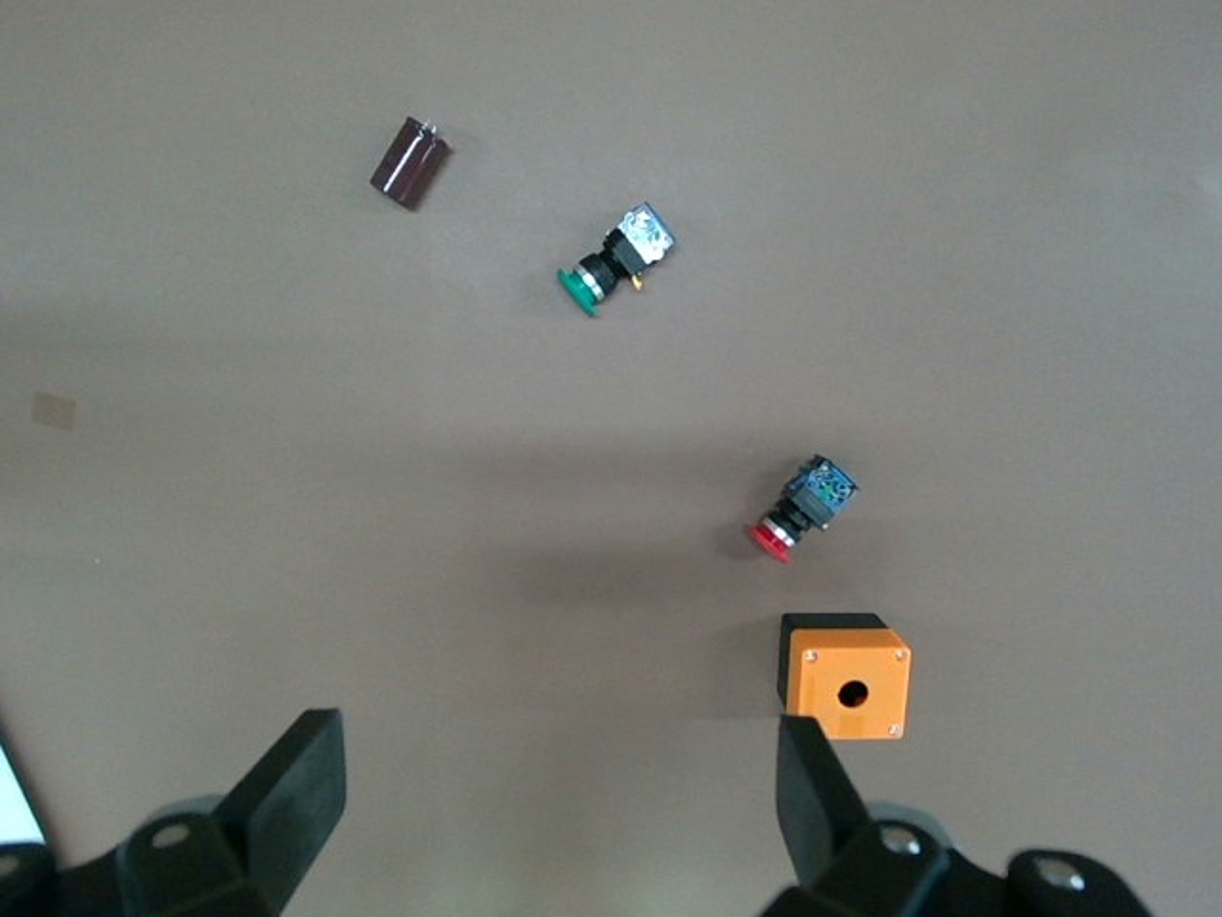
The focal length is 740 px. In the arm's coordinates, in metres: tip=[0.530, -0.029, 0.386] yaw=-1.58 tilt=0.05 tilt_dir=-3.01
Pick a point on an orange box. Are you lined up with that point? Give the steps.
Orange box: pixel (846, 667)
Where the gripper would land: (592, 454)
Gap right in the picture ≈ 0.178 m
Gap up in the picture ≈ -0.146 m
Picture right, in the arm's axes = (cos(yaw), sin(yaw)) = (cos(-1.58), sin(-1.58)) = (-0.009, -1.000)
Picture up, in the arm's axes = (-sin(yaw), cos(yaw)) = (1.000, -0.009)
Move = gap right * picture right + gap up * picture up = 0.178 * (-0.009, -1.000) + (-0.146) * (1.000, -0.009) = (-0.148, -0.177) m
Target = tip + move = (0.530, -0.029) + (-0.148, -0.177) = (0.382, -0.206) m
Distance to move = sqrt((-0.148)^2 + (-0.177)^2) = 0.231 m
Lined up (within 0.02 m)? 0.231 >= 0.02, so no
